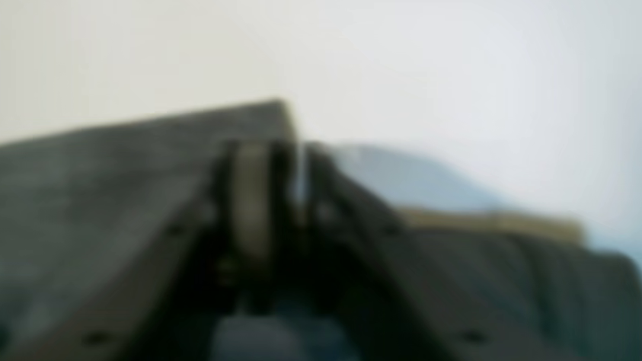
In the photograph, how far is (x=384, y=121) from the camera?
138 millimetres

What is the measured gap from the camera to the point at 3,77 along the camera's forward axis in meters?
0.12

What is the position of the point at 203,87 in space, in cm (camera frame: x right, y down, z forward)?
(-3.5, -2.8, 12.3)

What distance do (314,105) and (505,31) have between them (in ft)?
0.19

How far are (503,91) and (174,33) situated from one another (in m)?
0.10

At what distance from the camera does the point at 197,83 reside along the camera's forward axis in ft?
0.40

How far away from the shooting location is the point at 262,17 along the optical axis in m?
0.12

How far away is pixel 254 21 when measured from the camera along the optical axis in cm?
11.7

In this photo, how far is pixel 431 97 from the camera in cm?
13.5

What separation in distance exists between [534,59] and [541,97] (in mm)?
13

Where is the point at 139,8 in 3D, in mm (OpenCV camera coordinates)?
(-50, -48, 112)

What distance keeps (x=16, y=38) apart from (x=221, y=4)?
60 millimetres

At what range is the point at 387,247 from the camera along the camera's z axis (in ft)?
0.26

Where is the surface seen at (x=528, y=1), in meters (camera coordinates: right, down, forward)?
(0.057, -0.050, 0.124)

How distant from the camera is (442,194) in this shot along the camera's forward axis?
6.14 inches

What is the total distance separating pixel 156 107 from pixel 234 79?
0.082ft

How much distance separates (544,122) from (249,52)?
98mm

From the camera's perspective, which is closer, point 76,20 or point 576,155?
point 76,20

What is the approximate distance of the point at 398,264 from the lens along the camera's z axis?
0.07m
